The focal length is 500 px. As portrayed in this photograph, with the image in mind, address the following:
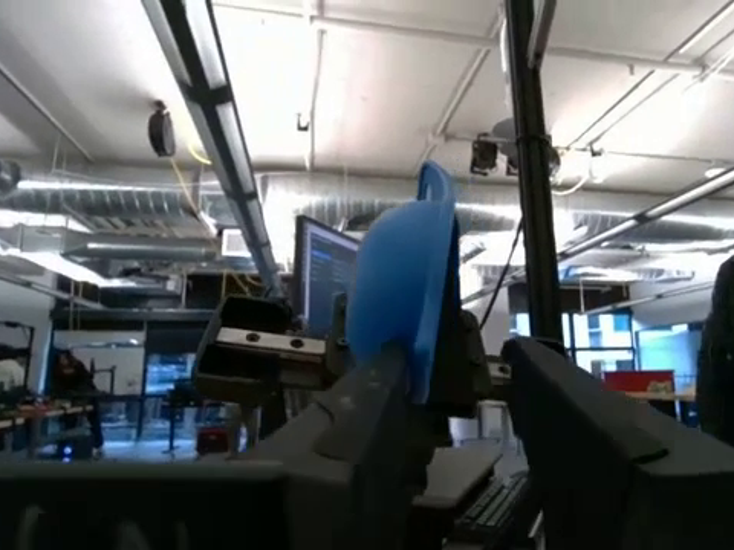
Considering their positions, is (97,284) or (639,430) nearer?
(639,430)

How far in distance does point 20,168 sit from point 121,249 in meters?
1.223

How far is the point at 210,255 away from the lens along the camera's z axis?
5.723m

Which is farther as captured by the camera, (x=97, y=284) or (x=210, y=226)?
(x=97, y=284)

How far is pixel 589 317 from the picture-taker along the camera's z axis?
19.025 feet

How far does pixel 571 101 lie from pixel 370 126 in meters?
1.617

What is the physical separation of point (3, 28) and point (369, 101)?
232.1 cm

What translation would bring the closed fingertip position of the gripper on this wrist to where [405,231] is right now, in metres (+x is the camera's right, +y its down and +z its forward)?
(-0.010, -0.031, 0.012)

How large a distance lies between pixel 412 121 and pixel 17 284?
469.8 centimetres

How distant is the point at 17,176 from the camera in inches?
182.66

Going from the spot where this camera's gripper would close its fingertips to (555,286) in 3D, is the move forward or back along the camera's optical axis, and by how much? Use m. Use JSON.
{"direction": "forward", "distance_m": 0.534}

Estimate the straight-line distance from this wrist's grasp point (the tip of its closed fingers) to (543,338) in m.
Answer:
0.565

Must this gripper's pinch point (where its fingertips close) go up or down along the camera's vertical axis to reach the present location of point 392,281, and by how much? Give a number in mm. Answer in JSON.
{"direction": "up", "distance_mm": 19}

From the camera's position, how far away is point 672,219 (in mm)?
4848

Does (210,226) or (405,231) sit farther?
(210,226)

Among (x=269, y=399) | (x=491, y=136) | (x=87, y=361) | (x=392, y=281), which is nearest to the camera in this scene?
(x=392, y=281)

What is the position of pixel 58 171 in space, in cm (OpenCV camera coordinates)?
(-280.2, -94.3, 475.4)

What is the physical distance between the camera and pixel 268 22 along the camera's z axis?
3090mm

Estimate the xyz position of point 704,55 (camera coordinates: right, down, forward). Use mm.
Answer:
(2254, -1472, 3117)

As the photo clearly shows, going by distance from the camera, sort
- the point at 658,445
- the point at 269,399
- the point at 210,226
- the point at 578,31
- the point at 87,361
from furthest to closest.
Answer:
the point at 87,361 > the point at 210,226 > the point at 578,31 > the point at 269,399 > the point at 658,445

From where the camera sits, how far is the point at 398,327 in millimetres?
116

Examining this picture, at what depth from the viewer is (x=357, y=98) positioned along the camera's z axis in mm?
3832

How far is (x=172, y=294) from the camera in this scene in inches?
241.93

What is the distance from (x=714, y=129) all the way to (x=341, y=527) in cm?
497.7

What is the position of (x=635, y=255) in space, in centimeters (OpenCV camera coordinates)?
(317.2, -22.8, 559.0)

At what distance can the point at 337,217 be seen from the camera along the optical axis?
4971mm

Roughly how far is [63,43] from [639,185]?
500.7 cm
